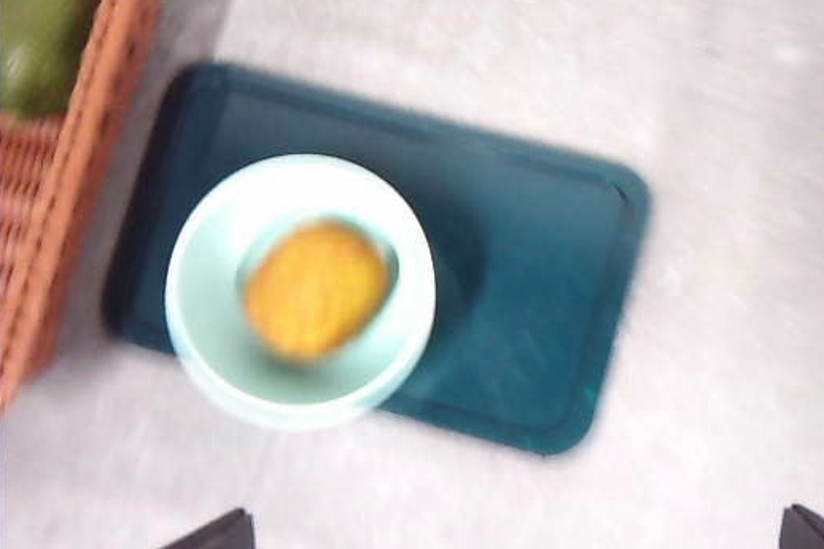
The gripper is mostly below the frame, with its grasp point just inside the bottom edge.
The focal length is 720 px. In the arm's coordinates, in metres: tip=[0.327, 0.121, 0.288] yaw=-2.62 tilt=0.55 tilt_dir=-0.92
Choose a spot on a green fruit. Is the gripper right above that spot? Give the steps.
Green fruit: pixel (46, 13)
Where the gripper would land: (551, 497)
Offset right in the image ≈ -0.236 m
Offset up in the image ≈ 0.220 m
Image right, in the arm's axes = (cos(yaw), sin(yaw)) = (cos(-2.62), sin(-2.62)) = (-0.867, -0.498)
Image up, in the arm's axes = (-sin(yaw), cos(yaw)) = (0.498, -0.867)
Move = offset right · image right + offset up · image up = -0.236 · (-0.867, -0.498) + 0.220 · (0.498, -0.867) = (0.314, -0.073) m
Target = tip + move = (0.327, 0.121) + (0.314, -0.073) = (0.641, 0.048) m
Length of the move = √(0.314² + (-0.073)²) = 0.322 m
Lined up (within 0.02 m)? 0.322 ≥ 0.02, so no
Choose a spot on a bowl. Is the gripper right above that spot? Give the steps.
Bowl: pixel (258, 204)
Where the gripper would land: (551, 497)
Offset right in the image ≈ -0.139 m
Offset up in the image ≈ 0.135 m
Image right, in the arm's axes = (cos(yaw), sin(yaw)) = (cos(-2.62), sin(-2.62)) = (-0.867, -0.498)
Image up, in the arm's axes = (-sin(yaw), cos(yaw)) = (0.498, -0.867)
Move = offset right · image right + offset up · image up = -0.139 · (-0.867, -0.498) + 0.135 · (0.498, -0.867) = (0.188, -0.048) m
Target = tip + move = (0.327, 0.121) + (0.188, -0.048) = (0.515, 0.073) m
Length of the move = √(0.188² + (-0.048)²) = 0.194 m
Lined up (within 0.02 m)? 0.194 ≥ 0.02, so no
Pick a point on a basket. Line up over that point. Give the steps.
Basket: pixel (46, 236)
Where the gripper would land: (551, 497)
Offset right in the image ≈ -0.229 m
Offset up in the image ≈ 0.115 m
Image right, in the arm's axes = (cos(yaw), sin(yaw)) = (cos(-2.62), sin(-2.62)) = (-0.867, -0.498)
Image up, in the arm's axes = (-sin(yaw), cos(yaw)) = (0.498, -0.867)
Move = offset right · image right + offset up · image up = -0.229 · (-0.867, -0.498) + 0.115 · (0.498, -0.867) = (0.256, 0.014) m
Target = tip + move = (0.327, 0.121) + (0.256, 0.014) = (0.583, 0.135) m
Length of the move = √(0.256² + 0.014²) = 0.256 m
Lined up to begin with (within 0.02 m)? 0.256 ≥ 0.02, so no
